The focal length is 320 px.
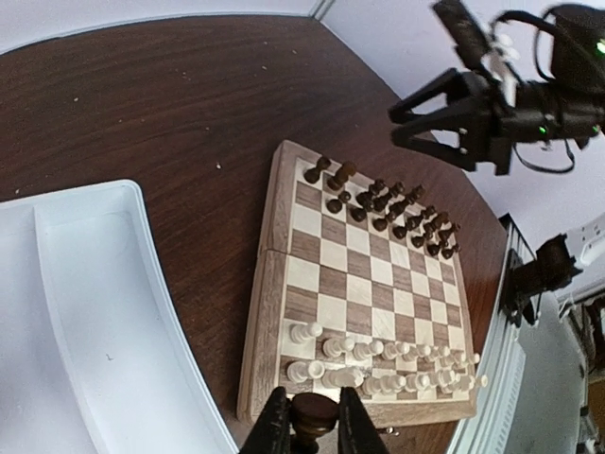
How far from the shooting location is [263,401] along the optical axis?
20.7 cm

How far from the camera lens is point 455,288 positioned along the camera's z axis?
39.0cm

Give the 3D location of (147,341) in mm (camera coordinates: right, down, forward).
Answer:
(-120, 77, 203)

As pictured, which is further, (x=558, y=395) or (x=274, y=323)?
(x=558, y=395)

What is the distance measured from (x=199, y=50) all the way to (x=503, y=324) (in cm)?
65.2

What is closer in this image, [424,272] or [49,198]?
[49,198]

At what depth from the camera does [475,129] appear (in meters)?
0.22

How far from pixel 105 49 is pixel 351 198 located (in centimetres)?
36.7

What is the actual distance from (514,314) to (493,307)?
0.185ft

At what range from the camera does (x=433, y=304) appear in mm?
352

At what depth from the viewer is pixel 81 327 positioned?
0.18 metres

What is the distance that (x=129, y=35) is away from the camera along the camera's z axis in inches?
12.94

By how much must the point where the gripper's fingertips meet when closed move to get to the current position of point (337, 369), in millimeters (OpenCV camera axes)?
(20, 58, 157)

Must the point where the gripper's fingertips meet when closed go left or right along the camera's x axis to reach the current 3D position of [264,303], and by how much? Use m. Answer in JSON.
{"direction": "left", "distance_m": 0.038}

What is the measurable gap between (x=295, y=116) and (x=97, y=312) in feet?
1.12

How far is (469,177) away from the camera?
2.289ft

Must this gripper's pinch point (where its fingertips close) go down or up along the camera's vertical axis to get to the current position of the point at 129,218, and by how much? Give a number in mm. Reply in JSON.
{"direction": "up", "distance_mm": 67}

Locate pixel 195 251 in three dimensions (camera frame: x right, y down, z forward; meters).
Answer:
(-0.100, 0.013, 0.260)

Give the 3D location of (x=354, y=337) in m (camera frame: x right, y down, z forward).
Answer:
(0.039, 0.091, 0.275)

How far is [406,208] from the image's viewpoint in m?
0.41

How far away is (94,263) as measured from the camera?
0.20m

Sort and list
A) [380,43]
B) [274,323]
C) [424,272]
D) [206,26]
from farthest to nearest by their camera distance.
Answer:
[380,43] > [206,26] > [424,272] > [274,323]

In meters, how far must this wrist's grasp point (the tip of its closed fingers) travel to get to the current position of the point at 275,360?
0.14

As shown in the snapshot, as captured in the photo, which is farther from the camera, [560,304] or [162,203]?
[560,304]

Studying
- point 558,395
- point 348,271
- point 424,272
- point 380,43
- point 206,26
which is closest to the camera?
point 348,271

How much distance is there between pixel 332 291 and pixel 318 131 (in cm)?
24.1

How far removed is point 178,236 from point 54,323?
0.417ft
